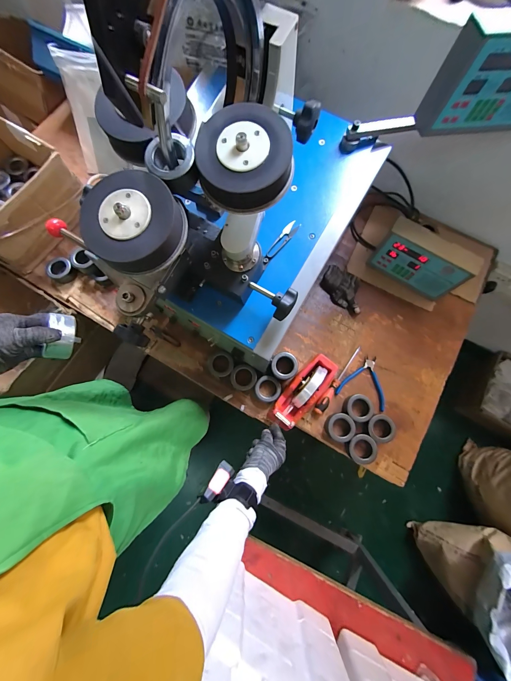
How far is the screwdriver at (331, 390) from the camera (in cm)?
69.8
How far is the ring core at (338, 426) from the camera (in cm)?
66.9
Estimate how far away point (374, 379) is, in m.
0.707
